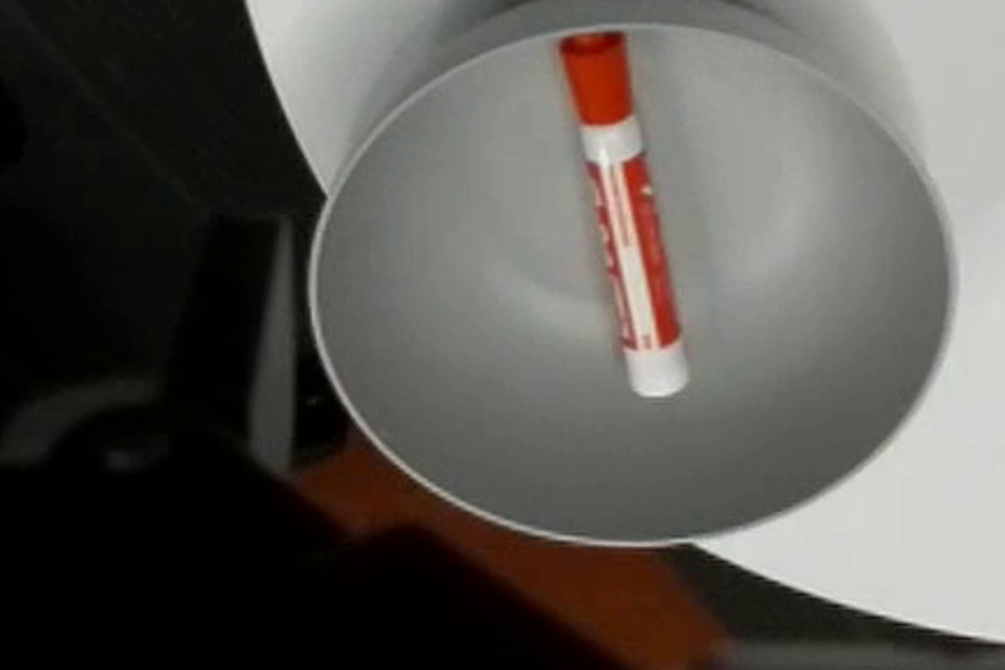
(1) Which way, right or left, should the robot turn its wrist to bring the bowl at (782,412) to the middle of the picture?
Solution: Right
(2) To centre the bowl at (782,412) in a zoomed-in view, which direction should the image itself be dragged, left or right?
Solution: Left
